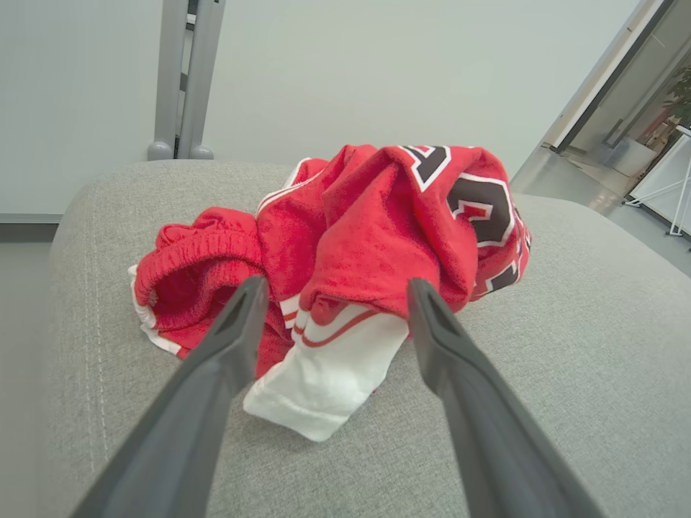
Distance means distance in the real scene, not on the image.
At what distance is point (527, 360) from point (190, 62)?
2.003 ft

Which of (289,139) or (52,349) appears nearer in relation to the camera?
(52,349)

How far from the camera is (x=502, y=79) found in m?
0.86

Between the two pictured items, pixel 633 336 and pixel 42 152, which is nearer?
pixel 633 336

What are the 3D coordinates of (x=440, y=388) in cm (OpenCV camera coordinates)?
(2.1, 2.9, 8.2)

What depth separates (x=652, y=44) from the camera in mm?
3208

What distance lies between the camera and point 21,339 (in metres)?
0.47

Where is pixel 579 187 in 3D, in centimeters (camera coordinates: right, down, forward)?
(206.8, -63.7, 323.9)

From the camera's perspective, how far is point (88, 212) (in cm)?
28.9

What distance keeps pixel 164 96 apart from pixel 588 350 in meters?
0.67

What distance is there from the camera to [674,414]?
13.55 inches

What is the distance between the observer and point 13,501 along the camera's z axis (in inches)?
13.95

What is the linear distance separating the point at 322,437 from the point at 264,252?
102 millimetres

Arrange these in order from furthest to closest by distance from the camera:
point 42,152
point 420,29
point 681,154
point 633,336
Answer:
point 681,154 > point 420,29 > point 42,152 > point 633,336

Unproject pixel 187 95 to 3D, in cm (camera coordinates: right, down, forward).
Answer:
(-26.5, -27.5, 57.2)

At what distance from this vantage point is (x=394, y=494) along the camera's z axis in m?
0.18

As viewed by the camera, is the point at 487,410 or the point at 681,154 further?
the point at 681,154

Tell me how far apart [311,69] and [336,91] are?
0.235 feet

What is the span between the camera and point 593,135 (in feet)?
12.50

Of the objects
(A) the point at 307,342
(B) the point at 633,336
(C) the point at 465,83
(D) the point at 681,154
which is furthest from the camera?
(D) the point at 681,154

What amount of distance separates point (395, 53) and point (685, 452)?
2.337 ft

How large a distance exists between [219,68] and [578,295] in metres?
0.62

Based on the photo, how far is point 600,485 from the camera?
0.24m
